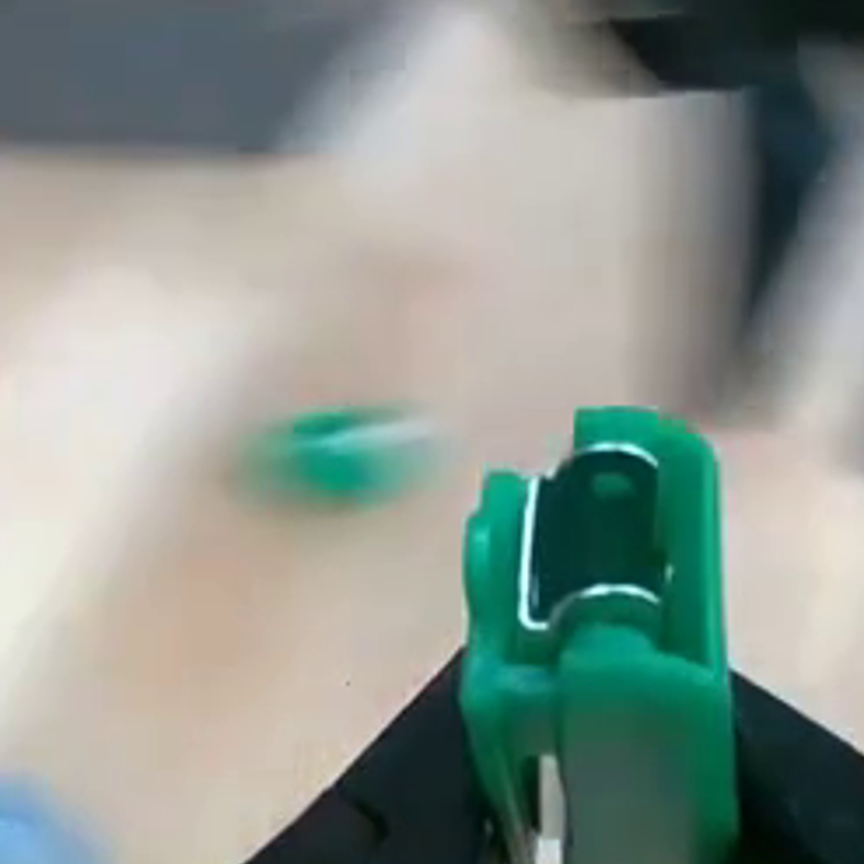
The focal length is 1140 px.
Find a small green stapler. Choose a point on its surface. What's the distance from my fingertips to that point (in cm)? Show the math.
Where the fingertips would meet: at (576, 686), depth ≈ 11.0 cm
Small green stapler: at (599, 659), depth ≈ 6.7 cm
Ahead = object depth − fingertip depth = 6.7 − 11.0 = -4.3 cm
Right of the fingertips ≈ -0.2 cm
Down from the fingertips ≈ -0.9 cm
Straight-line distance = √(ahead² + right² + down²) = √((-4.3)² + (-0.2)² + (-0.9)²) = 4.4 cm
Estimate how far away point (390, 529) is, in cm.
32.1
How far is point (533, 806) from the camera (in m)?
0.07
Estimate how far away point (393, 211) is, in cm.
36.8
